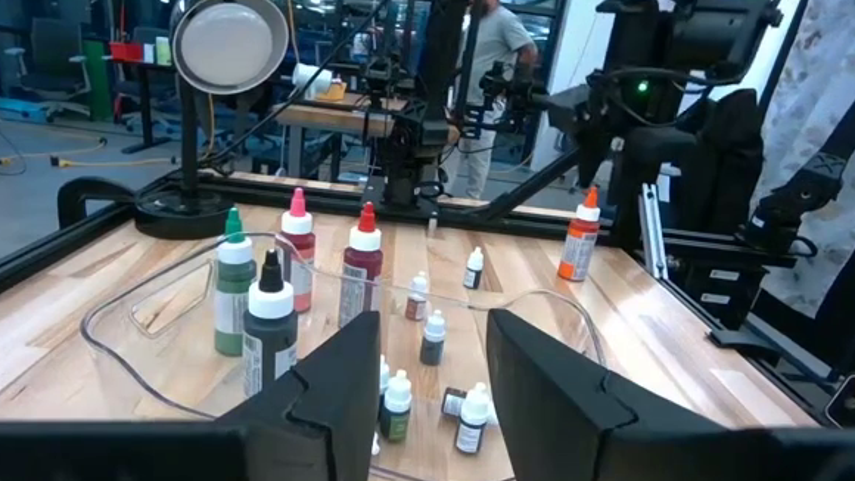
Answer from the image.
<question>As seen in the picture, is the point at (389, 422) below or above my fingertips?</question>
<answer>below</answer>
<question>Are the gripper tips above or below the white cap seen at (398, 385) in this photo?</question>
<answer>above</answer>
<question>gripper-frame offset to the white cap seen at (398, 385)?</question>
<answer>left: 0.8 centimeters, down: 13.6 centimeters and forward: 17.1 centimeters</answer>
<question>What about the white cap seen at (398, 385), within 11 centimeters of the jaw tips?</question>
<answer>no</answer>
